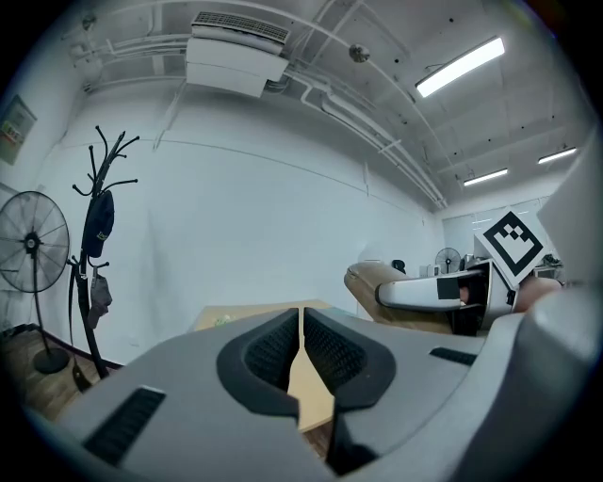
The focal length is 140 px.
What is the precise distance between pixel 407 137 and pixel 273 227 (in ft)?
12.64

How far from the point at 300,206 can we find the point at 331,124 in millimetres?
1784

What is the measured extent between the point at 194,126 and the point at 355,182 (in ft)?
7.40

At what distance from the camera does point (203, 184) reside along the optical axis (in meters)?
1.11

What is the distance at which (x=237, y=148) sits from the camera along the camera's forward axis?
129.0cm

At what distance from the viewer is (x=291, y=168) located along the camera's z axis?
1557 millimetres

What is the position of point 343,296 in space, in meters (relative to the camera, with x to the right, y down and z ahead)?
(0.519, 0.705, 1.663)

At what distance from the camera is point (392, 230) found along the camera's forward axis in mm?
2392

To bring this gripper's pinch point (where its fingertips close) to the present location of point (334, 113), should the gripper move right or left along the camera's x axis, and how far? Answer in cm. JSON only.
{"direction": "right", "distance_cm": 41.1}

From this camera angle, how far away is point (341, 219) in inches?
70.77

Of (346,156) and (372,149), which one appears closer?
(346,156)

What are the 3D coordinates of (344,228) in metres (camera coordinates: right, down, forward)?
(0.555, -0.146, 1.803)

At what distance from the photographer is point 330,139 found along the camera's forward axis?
6.428 feet

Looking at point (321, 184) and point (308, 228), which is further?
point (321, 184)

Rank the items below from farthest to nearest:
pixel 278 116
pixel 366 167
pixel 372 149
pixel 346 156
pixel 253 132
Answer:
pixel 372 149, pixel 366 167, pixel 346 156, pixel 278 116, pixel 253 132

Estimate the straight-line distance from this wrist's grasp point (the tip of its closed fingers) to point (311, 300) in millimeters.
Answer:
1407

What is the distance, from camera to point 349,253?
5.852 feet

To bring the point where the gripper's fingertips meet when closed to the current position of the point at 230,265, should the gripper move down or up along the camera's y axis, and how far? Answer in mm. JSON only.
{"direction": "down", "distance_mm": 176}

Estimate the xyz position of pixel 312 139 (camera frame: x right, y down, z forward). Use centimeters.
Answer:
(15.3, -142.2, 178.3)

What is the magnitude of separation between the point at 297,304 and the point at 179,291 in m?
1.04

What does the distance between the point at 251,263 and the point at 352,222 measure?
4.611ft

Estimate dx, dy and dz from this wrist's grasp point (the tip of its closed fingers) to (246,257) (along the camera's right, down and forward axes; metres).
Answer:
(-0.501, 0.108, 1.110)

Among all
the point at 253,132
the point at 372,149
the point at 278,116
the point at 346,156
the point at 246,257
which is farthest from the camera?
the point at 372,149

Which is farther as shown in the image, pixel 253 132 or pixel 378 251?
pixel 378 251

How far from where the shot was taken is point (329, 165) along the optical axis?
1.85 meters

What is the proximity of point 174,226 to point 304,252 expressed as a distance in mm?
1246

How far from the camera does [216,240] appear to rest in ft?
3.68
